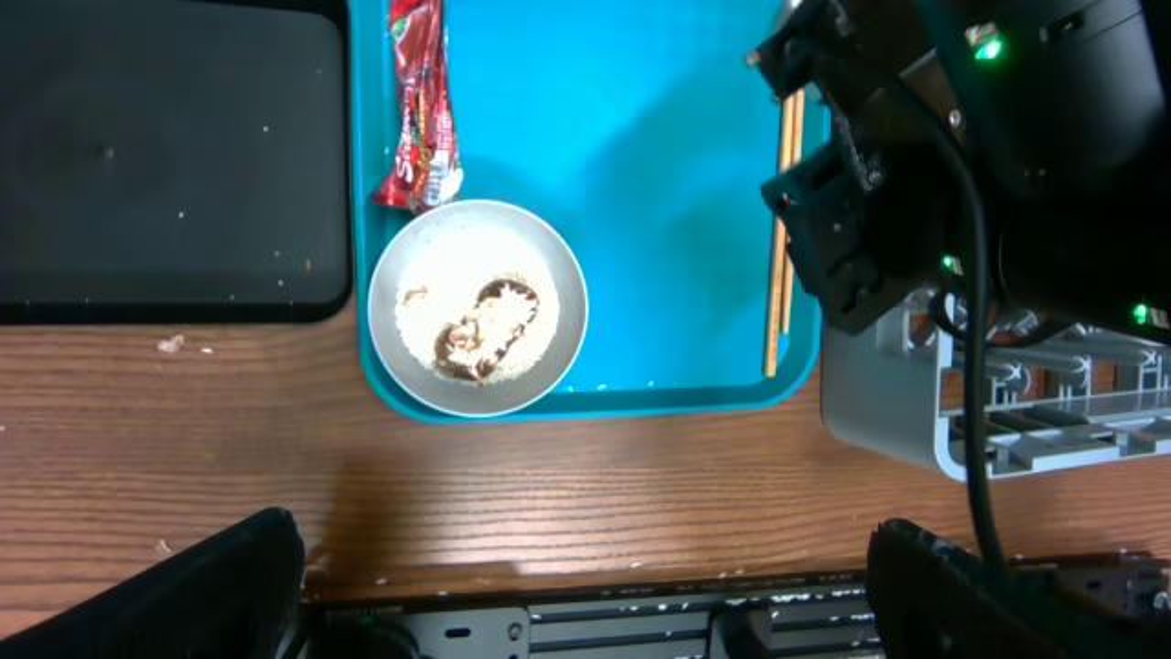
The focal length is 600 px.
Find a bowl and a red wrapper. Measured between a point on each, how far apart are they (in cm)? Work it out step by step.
Bowl: at (465, 218), depth ≈ 33.6 cm
Red wrapper: at (421, 185), depth ≈ 31.6 cm
Gap across the image ≈ 2.4 cm
Depth gap = 33.6 − 31.6 = 2.0 cm
Distance = √(gap across the image² + depth gap²) = √(2.4² + 2.0²) = 3.1 cm
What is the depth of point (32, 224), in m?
0.32
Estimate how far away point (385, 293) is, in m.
0.34
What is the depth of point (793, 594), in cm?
42.5
